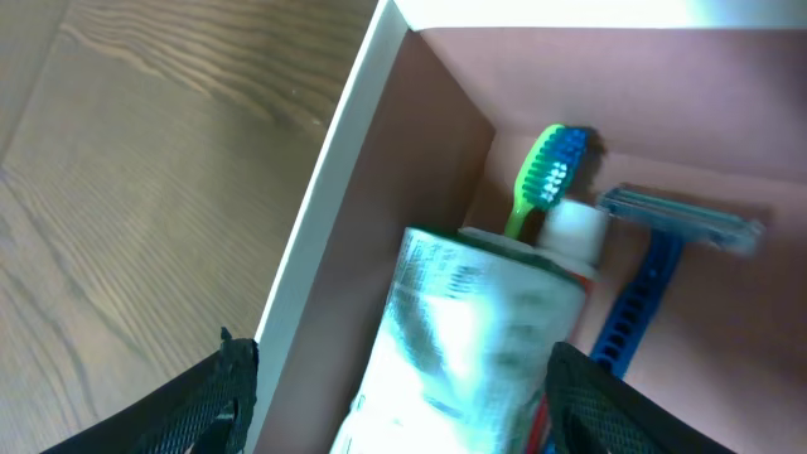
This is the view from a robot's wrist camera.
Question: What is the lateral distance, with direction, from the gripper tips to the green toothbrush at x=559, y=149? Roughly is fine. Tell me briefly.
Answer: About 52 mm right.

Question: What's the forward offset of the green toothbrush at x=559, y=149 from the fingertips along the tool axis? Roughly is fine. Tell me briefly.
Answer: 61 mm in the pointing direction.

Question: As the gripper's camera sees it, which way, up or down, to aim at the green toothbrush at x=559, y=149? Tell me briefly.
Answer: The gripper should go up.

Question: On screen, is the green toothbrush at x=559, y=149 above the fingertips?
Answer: Yes.

